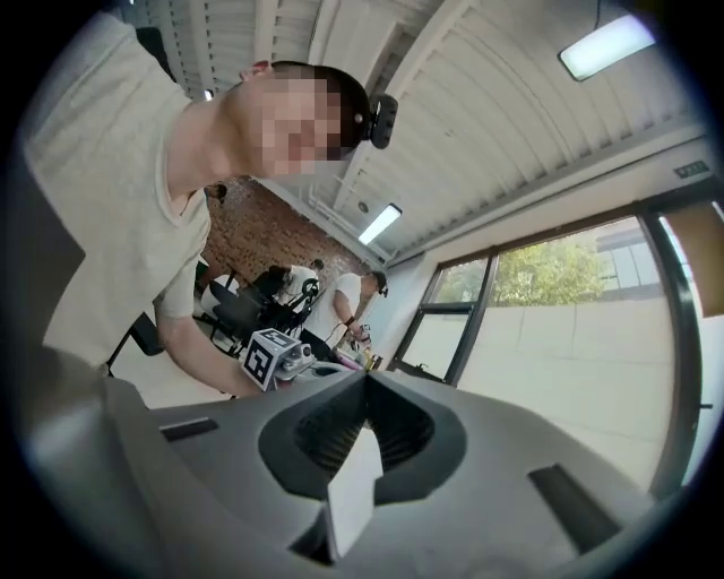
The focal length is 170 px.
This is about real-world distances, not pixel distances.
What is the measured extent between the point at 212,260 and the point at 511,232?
443.8cm

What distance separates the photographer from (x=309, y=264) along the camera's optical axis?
10.396 ft

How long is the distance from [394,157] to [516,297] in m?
1.969

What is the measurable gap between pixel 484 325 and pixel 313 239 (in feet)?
10.207

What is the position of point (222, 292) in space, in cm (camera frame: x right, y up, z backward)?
(-162.6, -6.4, -164.7)

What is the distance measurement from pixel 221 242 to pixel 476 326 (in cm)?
404.4

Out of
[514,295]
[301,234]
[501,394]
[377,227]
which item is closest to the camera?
[501,394]

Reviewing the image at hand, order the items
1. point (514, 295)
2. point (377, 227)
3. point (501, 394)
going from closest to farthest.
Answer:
point (501, 394)
point (514, 295)
point (377, 227)

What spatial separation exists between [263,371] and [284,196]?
3.779 m

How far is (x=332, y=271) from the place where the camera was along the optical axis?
331.4cm

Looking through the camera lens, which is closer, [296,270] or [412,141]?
[412,141]

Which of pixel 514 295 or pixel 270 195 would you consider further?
pixel 270 195

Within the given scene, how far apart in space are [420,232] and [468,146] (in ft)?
4.809

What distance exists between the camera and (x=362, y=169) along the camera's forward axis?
2095 mm

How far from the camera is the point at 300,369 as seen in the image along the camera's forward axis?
0.234m

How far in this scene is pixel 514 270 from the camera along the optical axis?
4.459ft

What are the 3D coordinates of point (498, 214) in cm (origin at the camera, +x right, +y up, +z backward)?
(138.6, 74.6, -141.0)

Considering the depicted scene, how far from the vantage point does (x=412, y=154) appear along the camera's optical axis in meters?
1.581

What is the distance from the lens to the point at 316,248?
3256 mm

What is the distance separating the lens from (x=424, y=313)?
7.218ft

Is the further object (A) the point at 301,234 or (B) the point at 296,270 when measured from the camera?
(A) the point at 301,234

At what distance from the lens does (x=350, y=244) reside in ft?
11.335

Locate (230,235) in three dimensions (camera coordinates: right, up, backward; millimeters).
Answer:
(-2488, 957, -2658)
